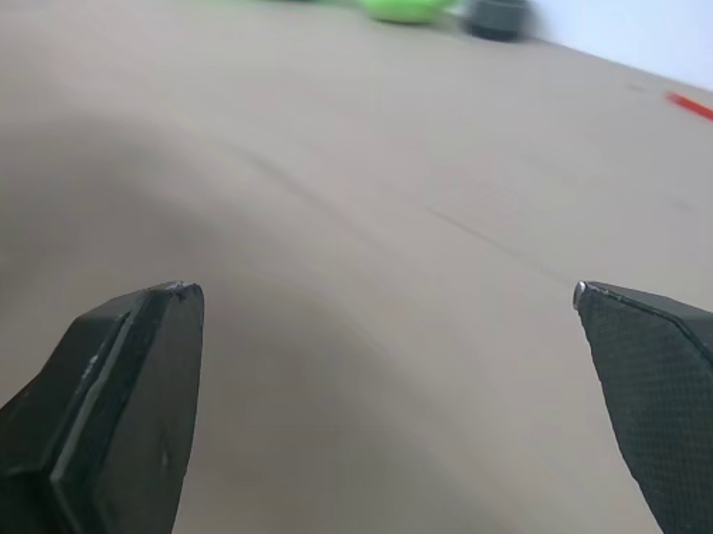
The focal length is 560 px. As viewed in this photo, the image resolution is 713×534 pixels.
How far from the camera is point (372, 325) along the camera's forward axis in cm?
20.9

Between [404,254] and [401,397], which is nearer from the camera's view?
[401,397]

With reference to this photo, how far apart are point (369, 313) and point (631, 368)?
0.133 metres

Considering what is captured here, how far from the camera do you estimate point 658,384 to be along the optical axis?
79 mm

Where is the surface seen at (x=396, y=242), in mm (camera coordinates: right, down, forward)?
(18, -11, 257)

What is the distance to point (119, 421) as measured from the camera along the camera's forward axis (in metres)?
0.061

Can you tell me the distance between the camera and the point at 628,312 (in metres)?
0.087

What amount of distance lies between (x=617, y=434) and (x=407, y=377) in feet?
0.325

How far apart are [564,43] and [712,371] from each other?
22.60 inches

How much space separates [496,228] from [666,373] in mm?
202

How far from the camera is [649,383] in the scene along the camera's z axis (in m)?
0.081

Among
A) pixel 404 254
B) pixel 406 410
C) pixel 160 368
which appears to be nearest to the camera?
pixel 160 368

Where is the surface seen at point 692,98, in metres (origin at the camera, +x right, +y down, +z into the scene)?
(0.292, -0.147, 0.486)

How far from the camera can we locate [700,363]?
0.230 ft

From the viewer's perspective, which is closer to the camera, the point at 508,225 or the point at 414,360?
the point at 414,360

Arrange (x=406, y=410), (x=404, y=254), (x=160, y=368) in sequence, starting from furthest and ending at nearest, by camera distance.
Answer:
(x=404, y=254) → (x=406, y=410) → (x=160, y=368)

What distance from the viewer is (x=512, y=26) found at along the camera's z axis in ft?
1.796

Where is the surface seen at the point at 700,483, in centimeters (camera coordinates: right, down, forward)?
(4.2, 2.7, 7.1)

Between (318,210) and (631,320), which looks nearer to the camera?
(631,320)

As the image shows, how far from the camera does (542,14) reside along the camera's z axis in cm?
56.0

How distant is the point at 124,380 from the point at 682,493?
72mm

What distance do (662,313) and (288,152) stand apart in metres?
0.260

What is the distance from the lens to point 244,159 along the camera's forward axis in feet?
0.998
